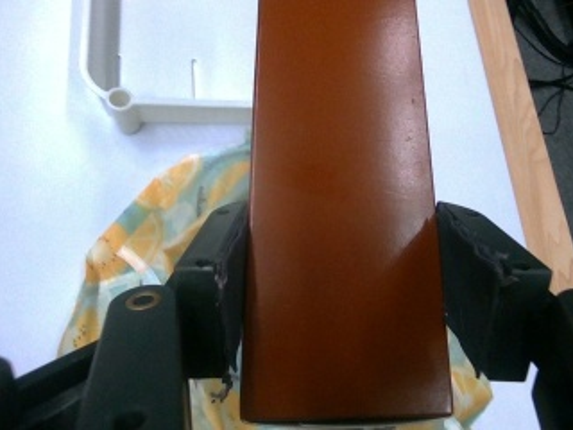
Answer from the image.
Is the surface at (287, 393) less than 100 mm out from the lens? Yes or no? -> yes
Order the white tray at (117, 99) and the long reddish-brown box at (337, 205) by distance to the camera: which is closest? -> long reddish-brown box
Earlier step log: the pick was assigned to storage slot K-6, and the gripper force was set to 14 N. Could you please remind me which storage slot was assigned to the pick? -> Slot K-6
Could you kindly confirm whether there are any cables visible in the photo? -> Yes, at the upper right.
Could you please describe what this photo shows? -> A black two-fingered gripper is holding a long, glossy reddish-brown block-shaped object over a white work surface. Beneath it lies a crumpled cloth or plastic-like item with a yellow and pale green pattern, and part of a white tray-like piece is visible at the upper left. A wood-coloured edge and some dark cables can be seen on the right.
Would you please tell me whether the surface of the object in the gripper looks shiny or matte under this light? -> Shiny, with soft reflections
What's the straight distance from the long reddish-brown box at (337, 205) over to the white tray at (117, 99)? Use mm. Just the number. -> 219
What is the direct line distance between the surface at (538, 52) and the surface at (360, 321)? Use mm. Just the number. -> 1692
